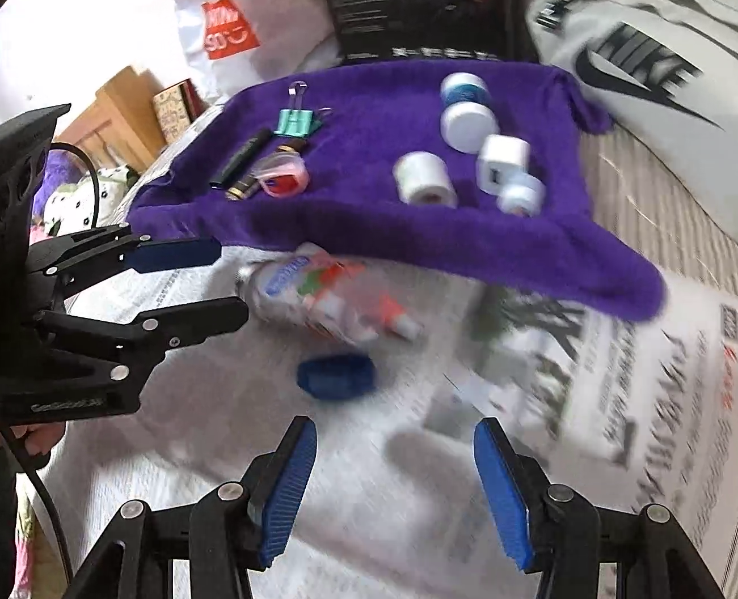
[request] Which of these two is further from the camera: the surface at x=119, y=322, the surface at x=343, y=287?
[reply] The surface at x=119, y=322, it's more distant.
[request] The surface at x=589, y=443 is how far from the camera?
[reply] The depth is 11.7 centimetres.
[request] Guess how far the surface at x=144, y=337 is from the lens.
[reply] Roughly 12.0 centimetres.
[request] From where this photo was taken, how far away is the surface at x=345, y=215?
[reply] 17.5 centimetres.
[request] The surface at x=408, y=243: less than 11 centimetres from camera? True or false?
[reply] False
[request] Please tell me the depth of the surface at x=324, y=551 as seen from the camera.
[reply] Somewhere near 11.1 centimetres.
